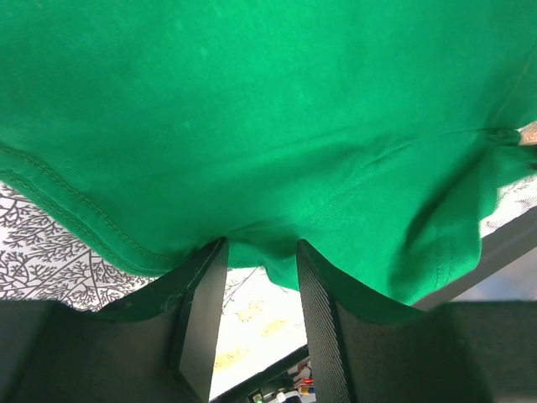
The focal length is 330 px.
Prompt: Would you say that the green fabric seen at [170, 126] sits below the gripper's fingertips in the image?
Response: no

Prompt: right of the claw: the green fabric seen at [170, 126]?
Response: no

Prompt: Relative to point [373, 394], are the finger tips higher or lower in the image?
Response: higher

